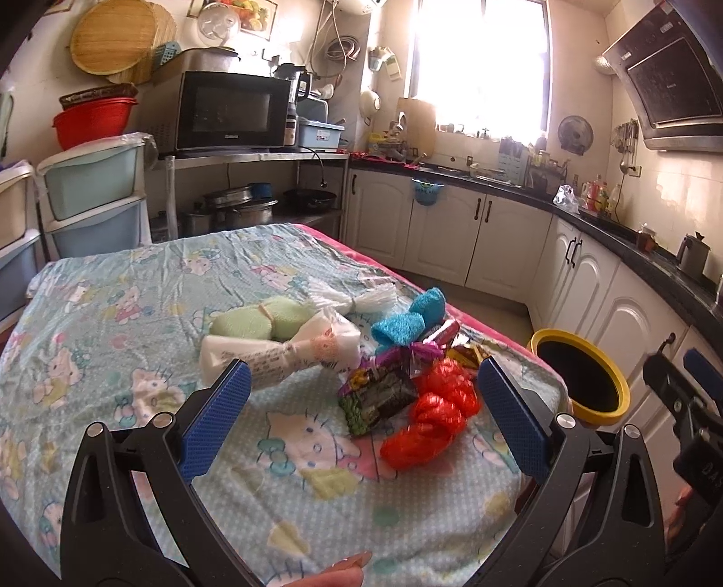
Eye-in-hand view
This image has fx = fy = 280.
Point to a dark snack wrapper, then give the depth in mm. 380,398, 252 mm
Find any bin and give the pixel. 583,375
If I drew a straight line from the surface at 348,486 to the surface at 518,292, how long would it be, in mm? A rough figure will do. 1664
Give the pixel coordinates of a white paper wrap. 271,357
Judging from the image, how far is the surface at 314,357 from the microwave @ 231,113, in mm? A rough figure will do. 843
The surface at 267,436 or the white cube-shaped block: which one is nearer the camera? not found
